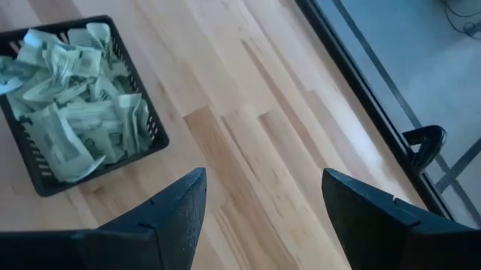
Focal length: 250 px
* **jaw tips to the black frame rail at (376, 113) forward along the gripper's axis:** 12 inches
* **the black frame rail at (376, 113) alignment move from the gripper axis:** 8 inches right, 2 inches down
